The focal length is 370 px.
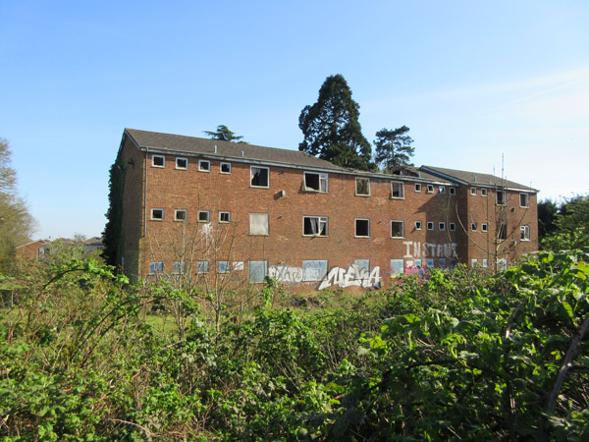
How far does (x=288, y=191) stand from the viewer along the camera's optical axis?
2472 cm

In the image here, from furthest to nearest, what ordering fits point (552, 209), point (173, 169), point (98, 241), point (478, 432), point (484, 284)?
1. point (98, 241)
2. point (552, 209)
3. point (173, 169)
4. point (484, 284)
5. point (478, 432)

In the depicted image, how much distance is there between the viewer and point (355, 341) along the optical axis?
17.6 ft

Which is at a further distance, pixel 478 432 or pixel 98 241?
pixel 98 241

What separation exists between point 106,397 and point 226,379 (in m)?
1.43

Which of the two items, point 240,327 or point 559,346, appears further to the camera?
point 240,327

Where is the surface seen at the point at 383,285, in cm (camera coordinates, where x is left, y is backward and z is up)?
(-663, -2731, -480)

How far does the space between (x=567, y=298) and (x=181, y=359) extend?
4123mm

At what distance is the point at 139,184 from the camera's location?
69.6ft

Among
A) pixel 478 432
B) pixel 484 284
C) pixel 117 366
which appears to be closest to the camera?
pixel 478 432

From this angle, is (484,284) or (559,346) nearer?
(559,346)

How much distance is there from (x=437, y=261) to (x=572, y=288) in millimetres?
29765

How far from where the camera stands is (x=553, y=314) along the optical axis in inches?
93.4

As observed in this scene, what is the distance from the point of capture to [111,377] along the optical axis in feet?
13.4

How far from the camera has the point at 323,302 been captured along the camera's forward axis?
37.7 feet

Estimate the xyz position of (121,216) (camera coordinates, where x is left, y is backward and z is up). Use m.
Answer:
(12.46, -26.31, 0.32)

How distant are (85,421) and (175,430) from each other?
0.85 m

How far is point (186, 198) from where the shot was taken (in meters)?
21.4

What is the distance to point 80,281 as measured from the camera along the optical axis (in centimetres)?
521

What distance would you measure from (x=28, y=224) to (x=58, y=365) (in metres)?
43.0

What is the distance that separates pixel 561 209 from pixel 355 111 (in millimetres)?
25479

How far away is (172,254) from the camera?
20.2 meters

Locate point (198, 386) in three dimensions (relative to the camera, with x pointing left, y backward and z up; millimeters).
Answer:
(1231, -4707, -2128)
